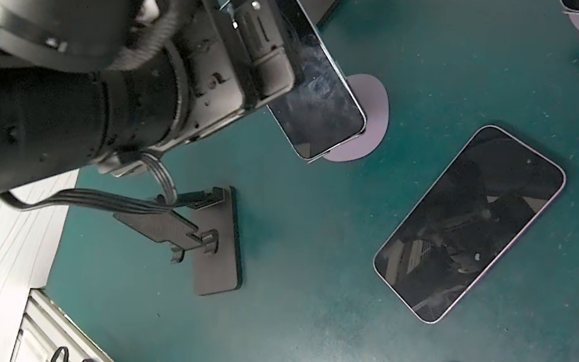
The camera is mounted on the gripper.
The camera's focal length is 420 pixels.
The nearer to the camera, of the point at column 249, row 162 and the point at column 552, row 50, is the point at column 552, row 50.
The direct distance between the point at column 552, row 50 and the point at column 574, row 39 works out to 14 mm.
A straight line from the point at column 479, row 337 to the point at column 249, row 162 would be 280 mm long.
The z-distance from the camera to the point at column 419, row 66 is 407 mm.
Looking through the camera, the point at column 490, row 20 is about 381 mm away.
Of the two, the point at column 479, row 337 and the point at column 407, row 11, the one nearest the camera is the point at column 479, row 337.
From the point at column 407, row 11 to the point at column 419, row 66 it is 58 mm.
